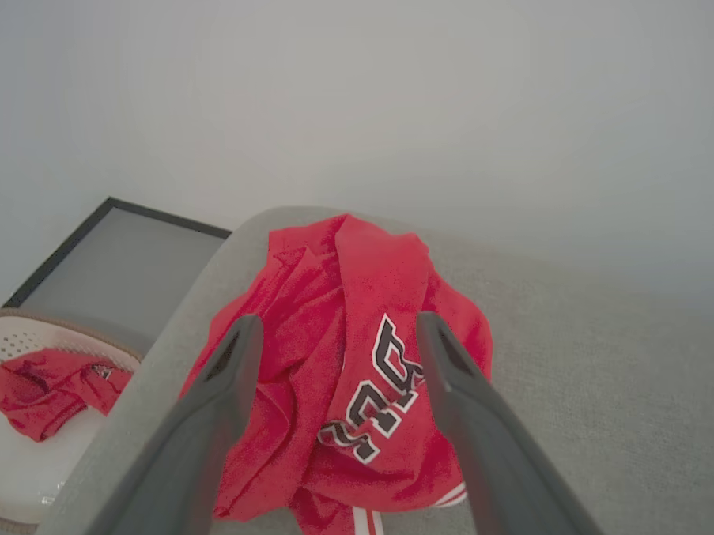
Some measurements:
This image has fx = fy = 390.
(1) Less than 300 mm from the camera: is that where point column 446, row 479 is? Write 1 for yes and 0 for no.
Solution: 1
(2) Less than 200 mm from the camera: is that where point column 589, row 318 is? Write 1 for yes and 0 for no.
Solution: 0
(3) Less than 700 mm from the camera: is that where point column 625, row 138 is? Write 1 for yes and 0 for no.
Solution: 1
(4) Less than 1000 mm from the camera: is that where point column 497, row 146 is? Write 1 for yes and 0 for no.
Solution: 1
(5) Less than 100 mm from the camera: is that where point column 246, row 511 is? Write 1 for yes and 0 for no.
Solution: 0
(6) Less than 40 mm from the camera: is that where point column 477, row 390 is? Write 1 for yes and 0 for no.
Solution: 0
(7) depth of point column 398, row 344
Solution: Close to 214 mm.
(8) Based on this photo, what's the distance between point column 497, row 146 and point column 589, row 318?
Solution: I get 270 mm.
